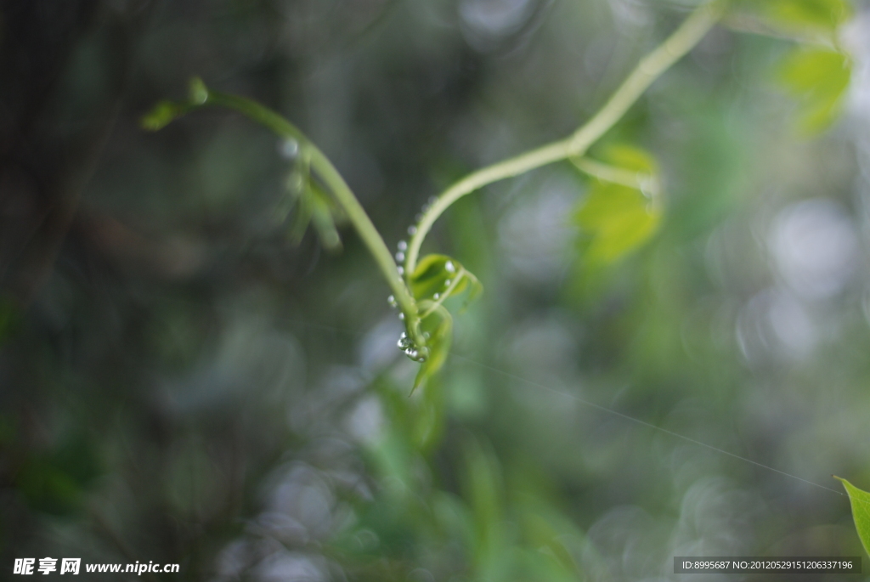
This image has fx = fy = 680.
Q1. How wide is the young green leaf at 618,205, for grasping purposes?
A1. 1.7cm

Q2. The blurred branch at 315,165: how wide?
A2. 0.3cm

